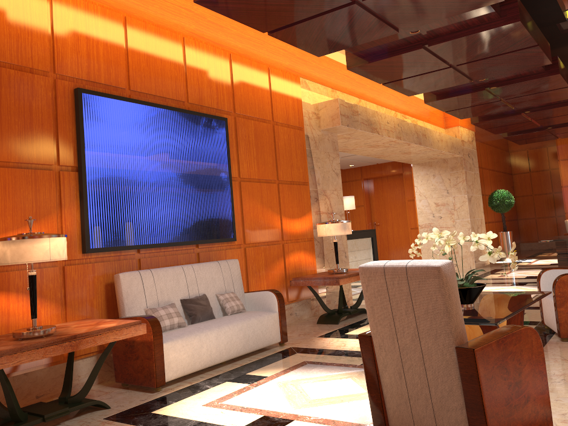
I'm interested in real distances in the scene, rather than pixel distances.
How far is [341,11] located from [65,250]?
3.40 m

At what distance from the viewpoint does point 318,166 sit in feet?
26.6

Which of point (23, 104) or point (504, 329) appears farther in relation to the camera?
point (23, 104)

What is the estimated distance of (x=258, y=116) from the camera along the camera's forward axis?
6888 mm

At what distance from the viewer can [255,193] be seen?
21.9ft

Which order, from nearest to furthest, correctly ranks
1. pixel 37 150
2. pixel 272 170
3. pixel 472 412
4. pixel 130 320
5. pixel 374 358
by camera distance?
pixel 472 412 → pixel 374 358 → pixel 130 320 → pixel 37 150 → pixel 272 170

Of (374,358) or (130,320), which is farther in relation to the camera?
(130,320)

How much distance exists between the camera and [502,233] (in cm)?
1468

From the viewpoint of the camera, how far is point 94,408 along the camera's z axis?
398 cm

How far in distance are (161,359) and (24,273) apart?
126 centimetres

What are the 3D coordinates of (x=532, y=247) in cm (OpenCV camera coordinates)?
(858, 119, 1866)

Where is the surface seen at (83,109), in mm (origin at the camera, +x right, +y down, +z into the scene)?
(-1771, -910, 4676)

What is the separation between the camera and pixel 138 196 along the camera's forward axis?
5.10m

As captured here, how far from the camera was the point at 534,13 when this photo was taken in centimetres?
799

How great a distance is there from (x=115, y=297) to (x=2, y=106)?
1.88 m

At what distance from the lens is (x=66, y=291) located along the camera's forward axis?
14.6 ft

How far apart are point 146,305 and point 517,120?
32.7 feet

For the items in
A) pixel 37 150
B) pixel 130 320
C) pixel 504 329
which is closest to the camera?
pixel 504 329

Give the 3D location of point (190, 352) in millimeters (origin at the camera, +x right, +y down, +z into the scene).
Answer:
(-785, 1164, 4529)

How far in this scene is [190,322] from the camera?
201 inches

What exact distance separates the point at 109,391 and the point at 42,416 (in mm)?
897

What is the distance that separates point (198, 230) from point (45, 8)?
8.39ft
